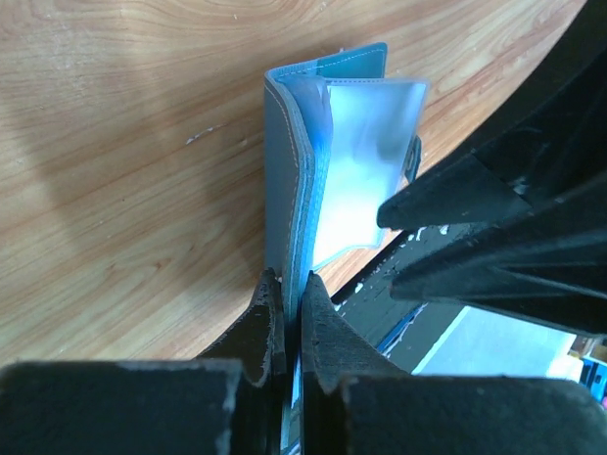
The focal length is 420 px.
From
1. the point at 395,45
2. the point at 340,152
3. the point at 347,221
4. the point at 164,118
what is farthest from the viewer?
the point at 395,45

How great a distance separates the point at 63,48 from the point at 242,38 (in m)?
0.065

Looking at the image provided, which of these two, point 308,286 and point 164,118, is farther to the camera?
point 164,118

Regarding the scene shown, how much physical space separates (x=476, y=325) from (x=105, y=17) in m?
0.403

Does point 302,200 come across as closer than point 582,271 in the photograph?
Yes

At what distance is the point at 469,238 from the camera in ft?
0.470

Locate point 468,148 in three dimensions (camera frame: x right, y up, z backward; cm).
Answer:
(6.2, 3.0, -15.9)

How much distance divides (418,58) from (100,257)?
0.202 metres

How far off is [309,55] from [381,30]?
0.174 feet

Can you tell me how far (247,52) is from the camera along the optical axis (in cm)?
16.6

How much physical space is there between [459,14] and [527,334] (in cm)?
45.4

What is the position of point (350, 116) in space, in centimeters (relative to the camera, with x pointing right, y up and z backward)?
(1.9, 4.4, -16.9)

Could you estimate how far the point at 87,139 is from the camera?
0.133 metres

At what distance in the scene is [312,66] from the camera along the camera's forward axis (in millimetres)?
163

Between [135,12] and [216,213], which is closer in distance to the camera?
[135,12]

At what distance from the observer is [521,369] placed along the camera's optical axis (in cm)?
59.8

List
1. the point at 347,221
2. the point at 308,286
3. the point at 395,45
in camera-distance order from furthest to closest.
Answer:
the point at 395,45, the point at 347,221, the point at 308,286

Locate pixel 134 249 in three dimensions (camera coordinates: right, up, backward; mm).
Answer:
(-62, -8, -153)

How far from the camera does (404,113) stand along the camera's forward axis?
0.599 ft

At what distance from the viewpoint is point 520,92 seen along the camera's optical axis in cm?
15.2

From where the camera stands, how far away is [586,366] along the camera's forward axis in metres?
3.594

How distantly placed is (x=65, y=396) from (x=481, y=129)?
161 millimetres

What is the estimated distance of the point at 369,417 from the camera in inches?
1.22
